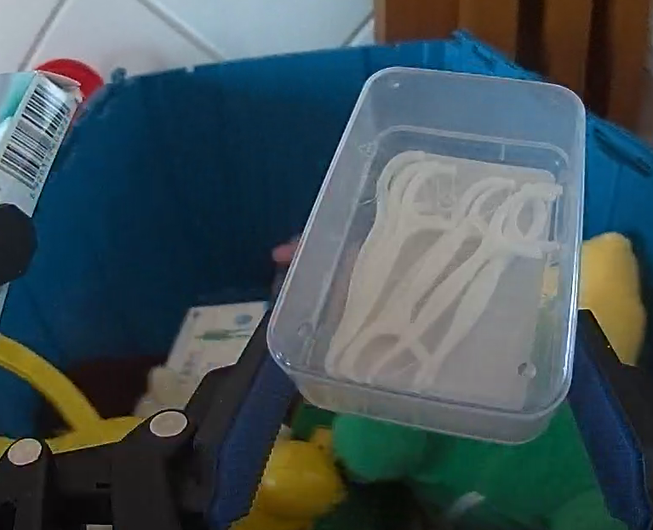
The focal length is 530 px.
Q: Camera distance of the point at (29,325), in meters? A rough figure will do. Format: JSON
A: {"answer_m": 0.27}
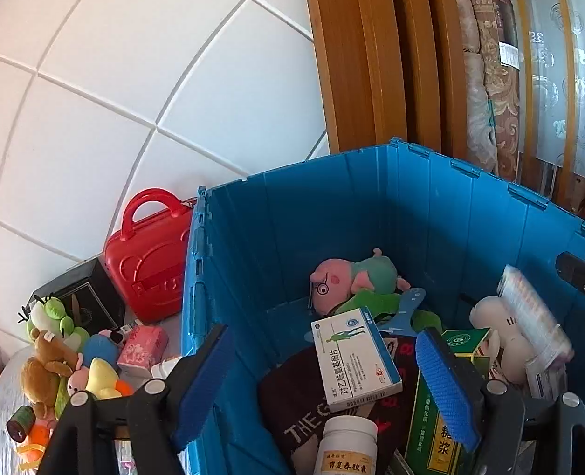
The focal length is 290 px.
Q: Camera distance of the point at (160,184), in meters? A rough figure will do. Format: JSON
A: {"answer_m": 0.67}
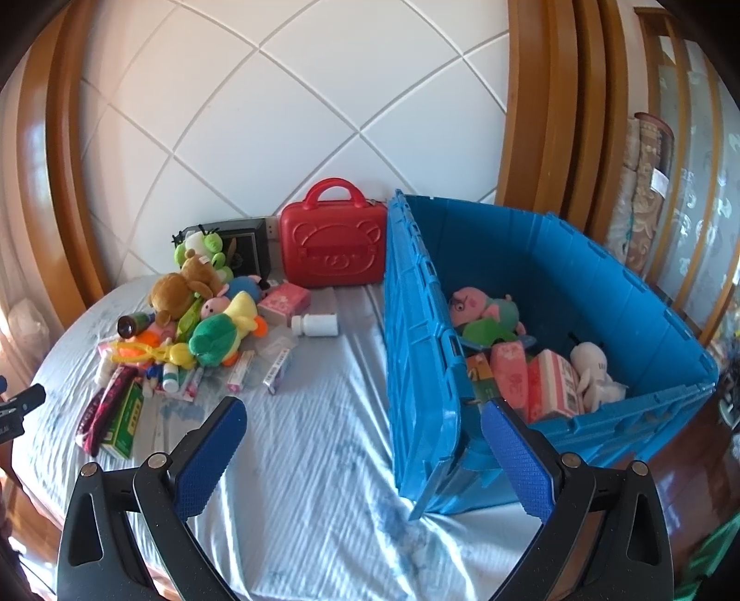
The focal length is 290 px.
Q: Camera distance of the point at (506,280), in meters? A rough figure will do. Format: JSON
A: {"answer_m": 0.66}
